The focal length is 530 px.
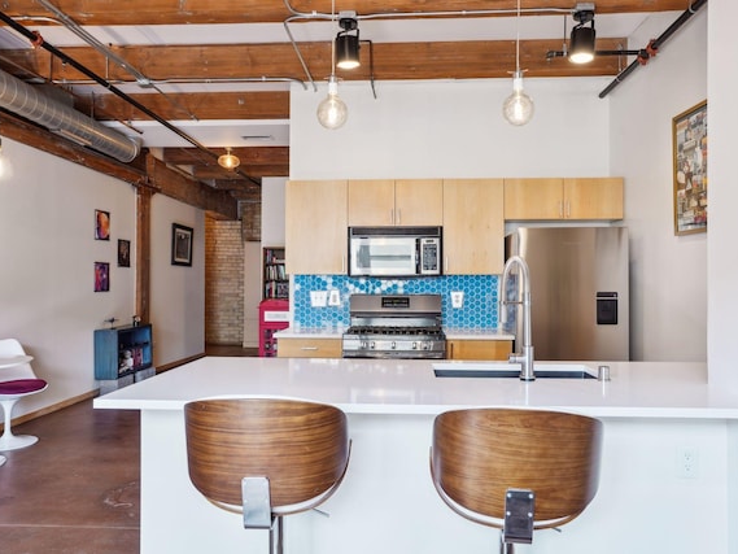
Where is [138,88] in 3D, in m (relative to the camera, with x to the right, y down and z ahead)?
(-2.23, -1.82, 5.14)

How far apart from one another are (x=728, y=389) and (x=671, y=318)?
1553 millimetres

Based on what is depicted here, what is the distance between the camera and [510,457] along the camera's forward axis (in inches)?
56.7

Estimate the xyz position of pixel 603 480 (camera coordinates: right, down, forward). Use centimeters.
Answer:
(89, 77, 201)

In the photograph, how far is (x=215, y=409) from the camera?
1560mm

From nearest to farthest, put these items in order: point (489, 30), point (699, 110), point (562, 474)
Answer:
1. point (562, 474)
2. point (699, 110)
3. point (489, 30)

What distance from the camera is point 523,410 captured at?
4.74ft

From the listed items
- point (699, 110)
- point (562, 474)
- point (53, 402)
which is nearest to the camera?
point (562, 474)

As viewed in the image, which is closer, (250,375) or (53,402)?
(250,375)

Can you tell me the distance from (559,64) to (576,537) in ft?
11.9

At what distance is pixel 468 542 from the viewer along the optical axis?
2.07 m

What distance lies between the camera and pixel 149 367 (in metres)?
6.79

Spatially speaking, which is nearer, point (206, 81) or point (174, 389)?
point (174, 389)

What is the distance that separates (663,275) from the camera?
137 inches

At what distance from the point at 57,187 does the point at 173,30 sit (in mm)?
2277

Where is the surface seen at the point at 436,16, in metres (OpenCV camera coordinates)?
(0.44, -1.69, 3.42)

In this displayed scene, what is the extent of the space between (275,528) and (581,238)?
2972 millimetres

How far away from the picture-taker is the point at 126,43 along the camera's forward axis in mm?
4283

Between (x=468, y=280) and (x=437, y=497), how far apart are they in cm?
273

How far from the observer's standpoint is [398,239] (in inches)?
170

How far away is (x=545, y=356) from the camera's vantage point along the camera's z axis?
387cm

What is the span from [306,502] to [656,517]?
4.46 feet

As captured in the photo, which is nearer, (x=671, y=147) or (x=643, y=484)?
(x=643, y=484)
